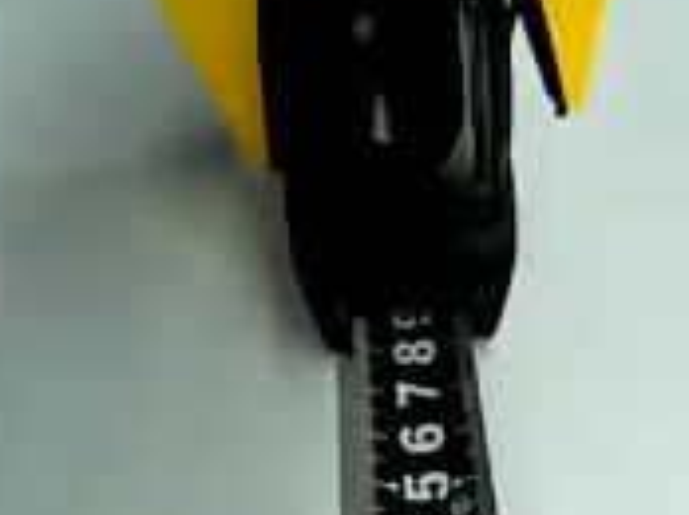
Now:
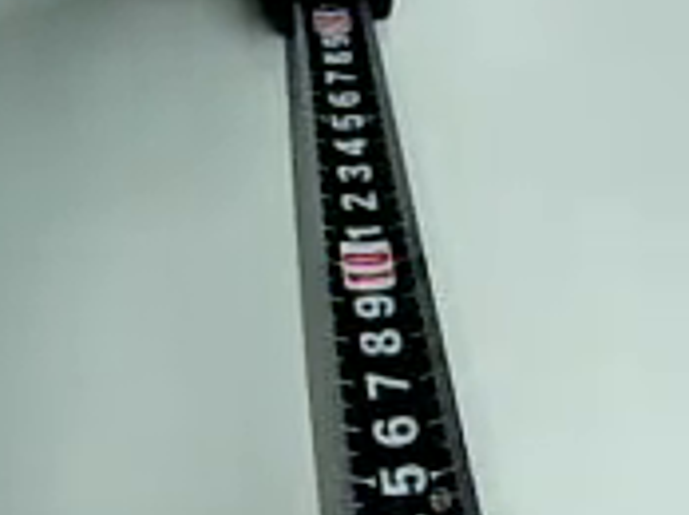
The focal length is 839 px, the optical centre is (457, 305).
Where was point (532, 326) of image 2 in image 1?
out of view
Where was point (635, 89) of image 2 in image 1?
out of view
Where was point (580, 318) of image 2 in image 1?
out of view
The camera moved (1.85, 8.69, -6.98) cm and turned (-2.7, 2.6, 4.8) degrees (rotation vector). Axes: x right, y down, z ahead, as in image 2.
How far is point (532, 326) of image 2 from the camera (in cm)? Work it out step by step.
Same point in image 1: out of view, so can't triangulate
Depth by eye: about 17.9 cm
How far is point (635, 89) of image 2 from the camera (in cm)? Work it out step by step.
Same point in image 1: out of view, so can't triangulate
Depth by eye: about 22.7 cm
